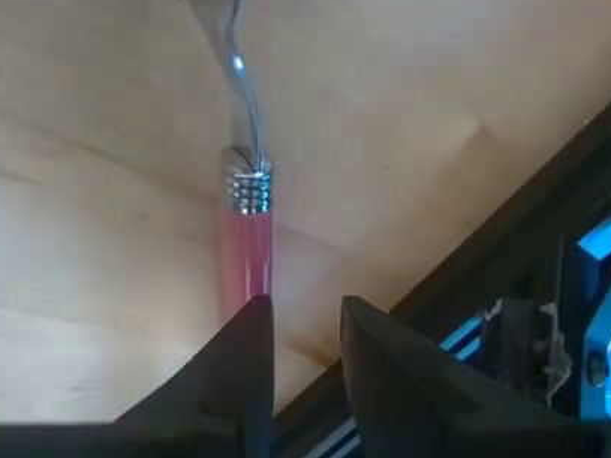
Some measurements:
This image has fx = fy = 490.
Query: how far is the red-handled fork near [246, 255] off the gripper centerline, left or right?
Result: 1.6 cm to the left, more or less.
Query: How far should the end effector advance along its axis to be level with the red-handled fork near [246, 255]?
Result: Still 1.3 cm.
